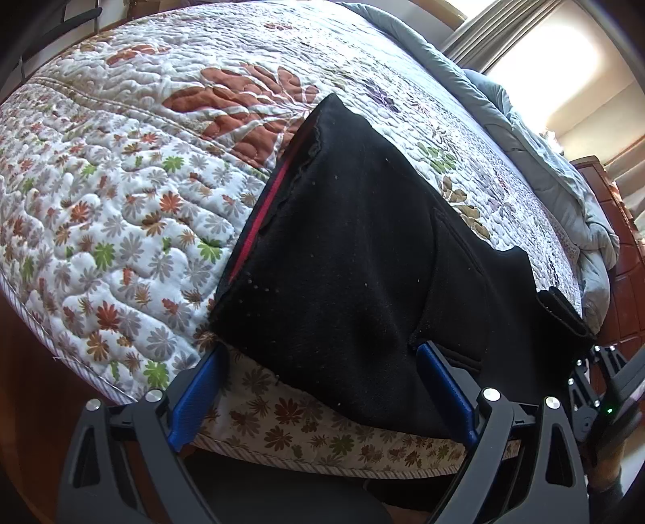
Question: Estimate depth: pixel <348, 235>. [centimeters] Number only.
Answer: 9.8

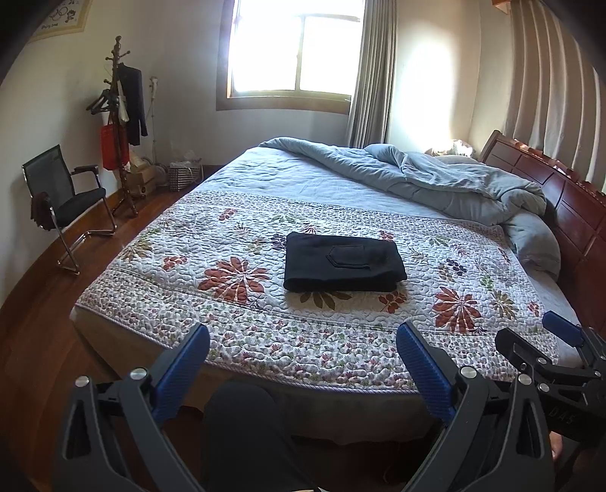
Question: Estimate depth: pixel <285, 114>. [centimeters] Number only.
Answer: 200.6

